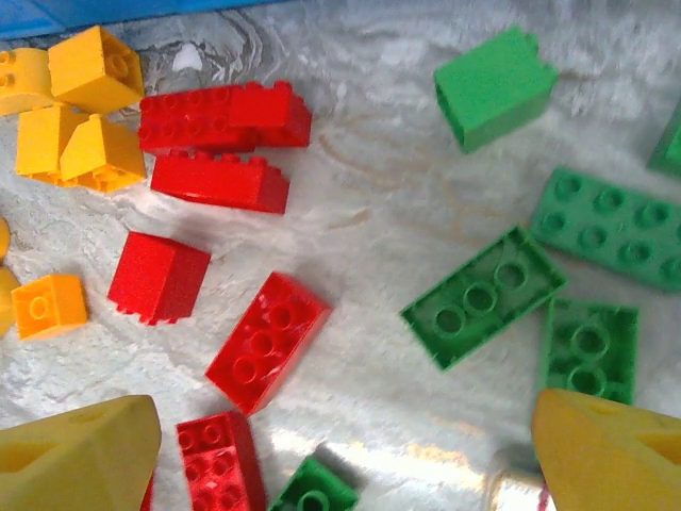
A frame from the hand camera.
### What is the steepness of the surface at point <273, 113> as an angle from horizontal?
1 degree.

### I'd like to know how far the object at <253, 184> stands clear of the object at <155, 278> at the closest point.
0.8 inches.

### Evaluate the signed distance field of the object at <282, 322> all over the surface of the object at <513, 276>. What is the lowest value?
1.3 inches.

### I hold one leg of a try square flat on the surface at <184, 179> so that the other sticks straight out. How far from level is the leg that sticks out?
90 degrees.

